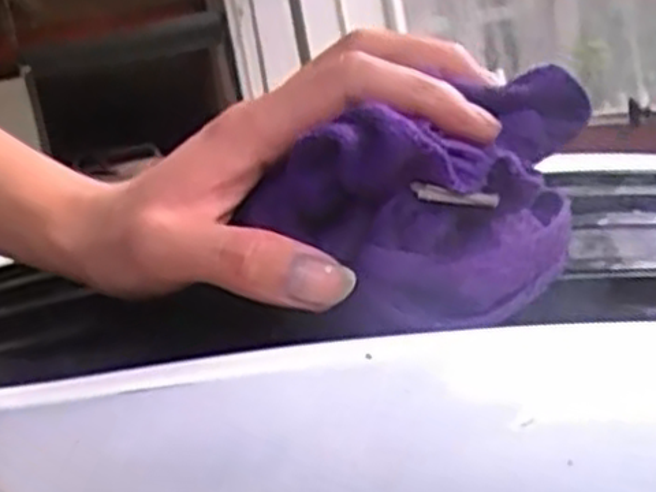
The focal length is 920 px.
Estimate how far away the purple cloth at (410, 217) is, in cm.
30.3
